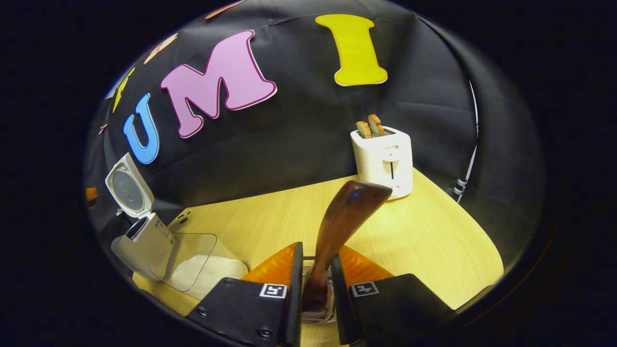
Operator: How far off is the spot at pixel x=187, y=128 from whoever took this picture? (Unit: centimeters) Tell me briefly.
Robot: Estimated at 35.0 cm.
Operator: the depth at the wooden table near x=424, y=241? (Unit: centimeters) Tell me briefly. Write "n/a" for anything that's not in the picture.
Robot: It's about 18.9 cm away.
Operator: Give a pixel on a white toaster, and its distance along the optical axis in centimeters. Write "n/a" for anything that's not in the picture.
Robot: x=385, y=159, 25.9 cm
